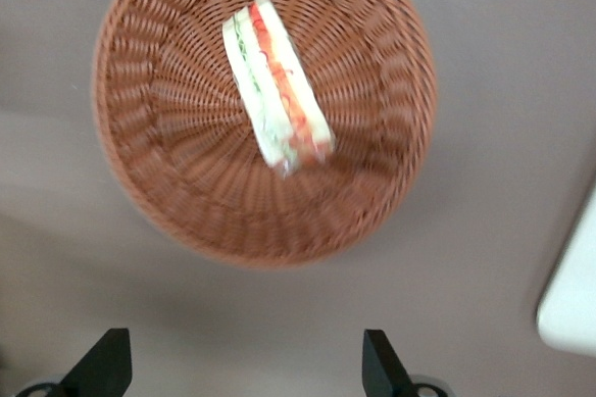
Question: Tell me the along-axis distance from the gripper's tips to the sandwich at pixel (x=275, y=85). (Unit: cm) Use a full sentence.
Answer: Looking down the gripper's axis, the fingertips are behind the sandwich at pixel (x=275, y=85) by 14.0 centimeters.

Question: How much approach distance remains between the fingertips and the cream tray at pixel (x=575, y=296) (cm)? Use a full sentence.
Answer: The remaining forward travel before the fingers are even with the cream tray at pixel (x=575, y=296) is 24.4 centimeters.

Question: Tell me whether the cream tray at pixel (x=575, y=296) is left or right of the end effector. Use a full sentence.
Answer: To center on the cream tray at pixel (x=575, y=296), the arm must translate right.

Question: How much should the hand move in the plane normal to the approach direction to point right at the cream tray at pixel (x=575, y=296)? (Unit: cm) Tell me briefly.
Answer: It's 32.9 centimeters to the right and 8.4 centimeters down.

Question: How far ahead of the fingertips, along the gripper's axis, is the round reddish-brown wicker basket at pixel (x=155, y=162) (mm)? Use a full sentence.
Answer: The approach depth from the fingertips to the round reddish-brown wicker basket at pixel (x=155, y=162) is about 240 millimeters.

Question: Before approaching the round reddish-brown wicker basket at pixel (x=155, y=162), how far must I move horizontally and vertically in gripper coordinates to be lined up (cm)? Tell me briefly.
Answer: It's 10.9 centimeters to the left and 5.9 centimeters up.

